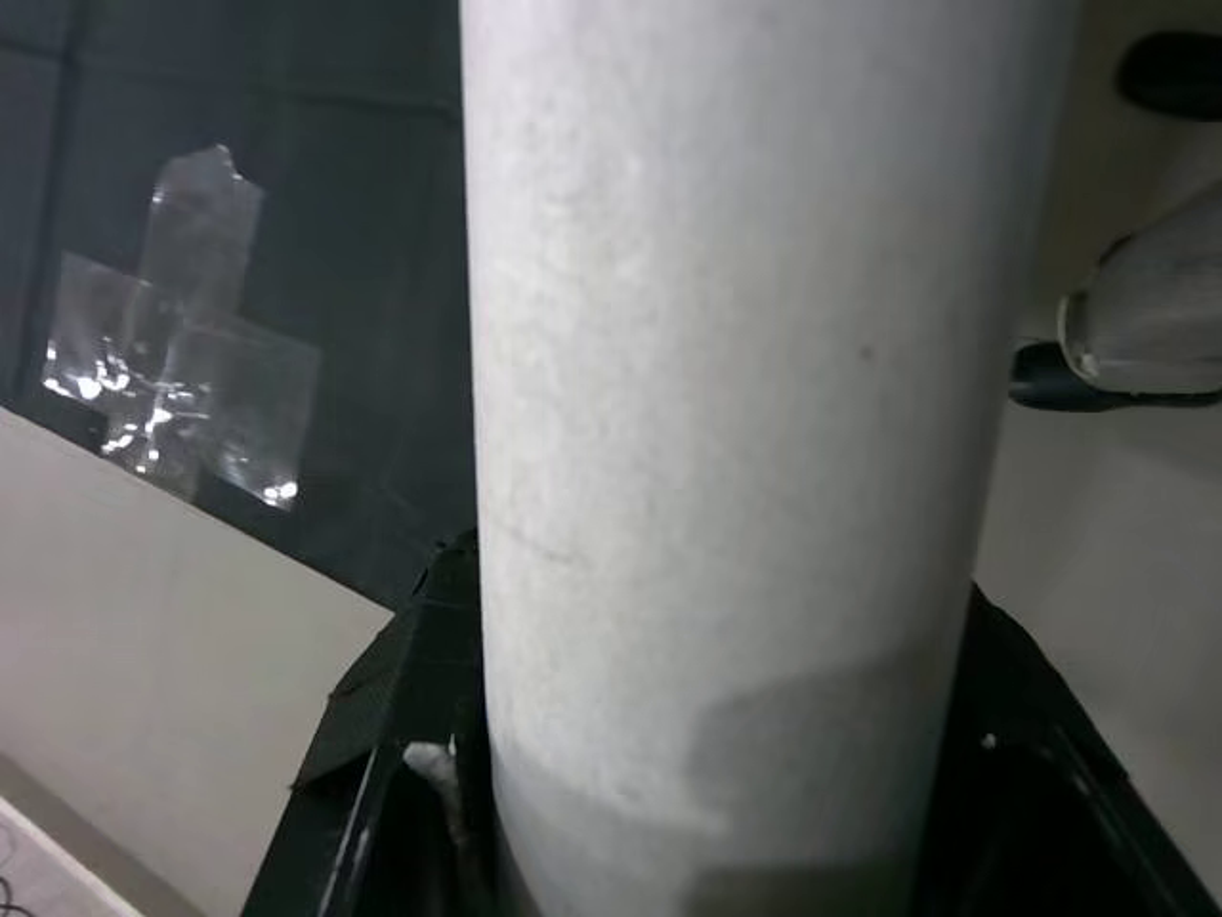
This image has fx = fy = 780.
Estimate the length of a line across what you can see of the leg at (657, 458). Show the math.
Real size: about 3.8 cm
Endpoints: (476, 458), (991, 458)
Size in the image = 991 - 476 = 515 px
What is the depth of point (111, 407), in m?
0.344
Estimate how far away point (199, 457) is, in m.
0.314
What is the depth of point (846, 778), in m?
0.056
